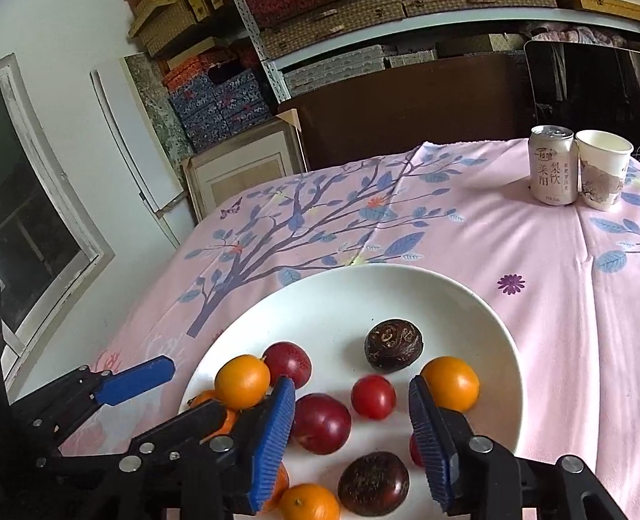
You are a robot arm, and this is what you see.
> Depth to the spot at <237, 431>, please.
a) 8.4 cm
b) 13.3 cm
a
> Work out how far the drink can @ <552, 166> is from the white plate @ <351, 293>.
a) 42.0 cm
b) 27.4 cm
b
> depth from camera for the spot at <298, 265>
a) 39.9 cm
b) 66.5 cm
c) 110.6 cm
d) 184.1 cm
a
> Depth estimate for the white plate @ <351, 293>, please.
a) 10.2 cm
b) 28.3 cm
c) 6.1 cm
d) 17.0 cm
b
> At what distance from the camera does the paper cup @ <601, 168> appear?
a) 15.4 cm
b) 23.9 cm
b
